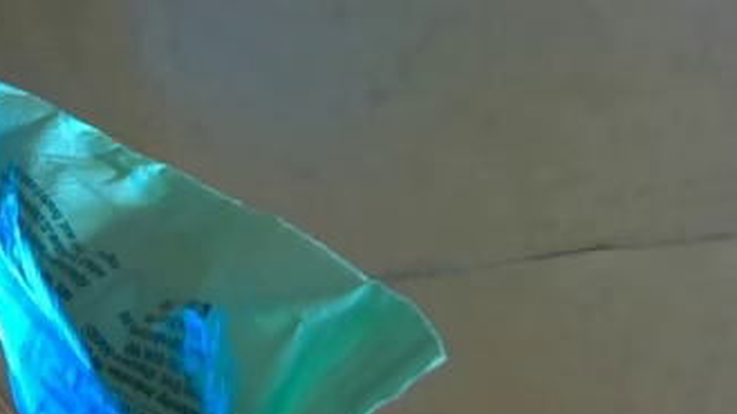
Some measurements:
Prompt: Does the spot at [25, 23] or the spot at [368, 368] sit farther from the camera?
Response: the spot at [25, 23]

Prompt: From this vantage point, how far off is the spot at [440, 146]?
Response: 249 millimeters

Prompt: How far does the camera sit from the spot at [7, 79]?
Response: 240 millimeters

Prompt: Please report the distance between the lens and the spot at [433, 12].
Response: 224 millimeters

